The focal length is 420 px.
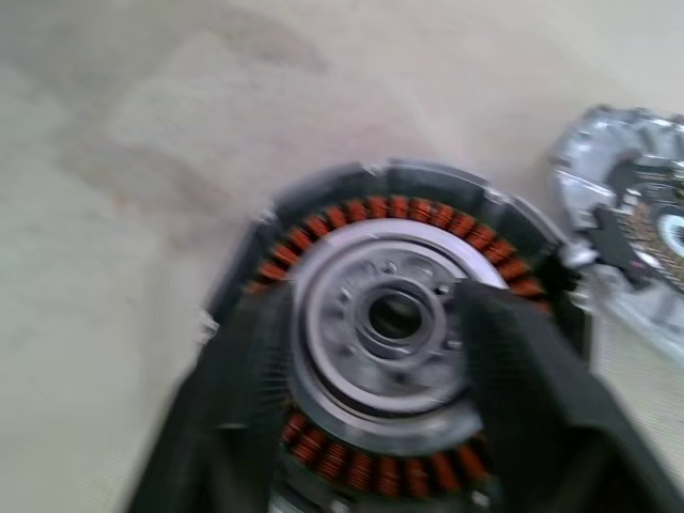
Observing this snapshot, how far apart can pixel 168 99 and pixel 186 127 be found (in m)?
0.02

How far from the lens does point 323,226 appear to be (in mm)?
118

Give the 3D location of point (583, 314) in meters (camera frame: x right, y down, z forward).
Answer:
(0.056, 0.013, 0.097)

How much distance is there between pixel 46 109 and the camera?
0.600 feet

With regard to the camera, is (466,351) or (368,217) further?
(368,217)

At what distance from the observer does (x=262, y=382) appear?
0.219 feet

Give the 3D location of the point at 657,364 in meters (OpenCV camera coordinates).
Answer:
(0.089, 0.030, 0.117)

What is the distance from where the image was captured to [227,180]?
160mm

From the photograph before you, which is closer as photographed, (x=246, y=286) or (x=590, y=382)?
(x=590, y=382)

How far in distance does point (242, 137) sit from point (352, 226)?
0.08m

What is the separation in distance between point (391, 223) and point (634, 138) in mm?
84

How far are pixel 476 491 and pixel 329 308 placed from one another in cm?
5.1

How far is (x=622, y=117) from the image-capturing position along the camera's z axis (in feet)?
0.43

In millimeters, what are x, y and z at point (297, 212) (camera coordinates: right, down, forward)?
(-11, -13, 123)

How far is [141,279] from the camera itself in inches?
5.65

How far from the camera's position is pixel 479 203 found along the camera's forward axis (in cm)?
11.2

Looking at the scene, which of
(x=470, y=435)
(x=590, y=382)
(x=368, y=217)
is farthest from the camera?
(x=368, y=217)

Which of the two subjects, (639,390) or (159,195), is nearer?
(639,390)

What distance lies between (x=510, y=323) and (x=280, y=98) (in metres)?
0.14

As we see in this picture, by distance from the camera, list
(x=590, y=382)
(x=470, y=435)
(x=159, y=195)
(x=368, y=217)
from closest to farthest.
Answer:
(x=590, y=382) → (x=470, y=435) → (x=368, y=217) → (x=159, y=195)

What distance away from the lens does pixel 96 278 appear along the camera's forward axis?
0.14 m

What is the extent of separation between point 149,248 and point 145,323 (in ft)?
0.09

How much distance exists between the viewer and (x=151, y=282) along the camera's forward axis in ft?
0.47
